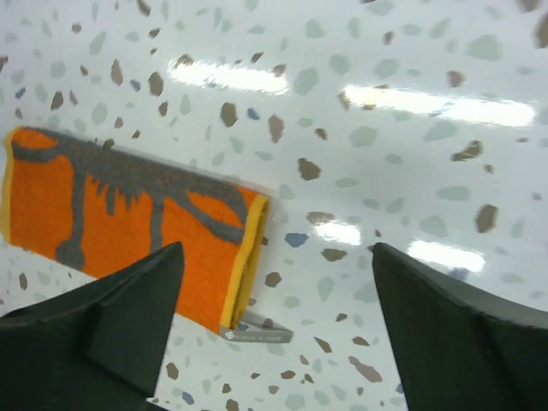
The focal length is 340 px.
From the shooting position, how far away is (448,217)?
23.6cm

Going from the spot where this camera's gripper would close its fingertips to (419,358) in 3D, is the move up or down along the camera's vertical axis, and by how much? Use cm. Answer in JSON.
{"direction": "down", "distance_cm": 2.7}

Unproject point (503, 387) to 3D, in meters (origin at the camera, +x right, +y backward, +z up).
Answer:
(0.043, -0.064, -0.034)

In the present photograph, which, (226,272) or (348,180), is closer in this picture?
(348,180)

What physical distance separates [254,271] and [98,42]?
239 millimetres

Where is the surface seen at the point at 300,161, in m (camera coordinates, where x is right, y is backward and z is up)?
(0.015, -0.258, 0.038)

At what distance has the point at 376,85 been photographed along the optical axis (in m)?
0.232

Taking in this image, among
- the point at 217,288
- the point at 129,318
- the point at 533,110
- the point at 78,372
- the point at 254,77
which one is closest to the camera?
the point at 78,372

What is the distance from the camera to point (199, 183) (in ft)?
0.878

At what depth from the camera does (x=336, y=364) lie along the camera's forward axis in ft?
0.931

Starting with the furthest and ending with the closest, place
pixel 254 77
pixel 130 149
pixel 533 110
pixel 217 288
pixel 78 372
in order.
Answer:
pixel 130 149
pixel 217 288
pixel 254 77
pixel 533 110
pixel 78 372

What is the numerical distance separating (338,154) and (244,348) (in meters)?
0.192

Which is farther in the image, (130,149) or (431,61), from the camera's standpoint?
(130,149)

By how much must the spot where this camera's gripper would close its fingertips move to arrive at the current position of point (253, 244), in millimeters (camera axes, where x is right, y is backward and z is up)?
(-20, -117, -9)

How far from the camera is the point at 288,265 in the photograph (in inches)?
10.95

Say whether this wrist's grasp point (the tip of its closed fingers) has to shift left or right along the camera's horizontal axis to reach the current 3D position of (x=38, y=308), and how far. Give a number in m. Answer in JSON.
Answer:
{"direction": "left", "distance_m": 0.053}

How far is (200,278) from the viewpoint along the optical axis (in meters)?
0.284

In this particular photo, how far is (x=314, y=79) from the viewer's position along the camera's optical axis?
243mm

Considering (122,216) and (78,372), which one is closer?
(78,372)

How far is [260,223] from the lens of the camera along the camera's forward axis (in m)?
0.265

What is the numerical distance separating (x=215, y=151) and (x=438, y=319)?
0.224m

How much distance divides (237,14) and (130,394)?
9.92 inches

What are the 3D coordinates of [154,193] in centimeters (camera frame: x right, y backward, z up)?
(-10.6, -28.1, 1.4)

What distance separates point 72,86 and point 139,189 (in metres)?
0.121

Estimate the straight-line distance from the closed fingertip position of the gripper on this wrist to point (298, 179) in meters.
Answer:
0.121

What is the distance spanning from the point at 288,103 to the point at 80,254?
241mm

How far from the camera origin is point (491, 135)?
0.715ft
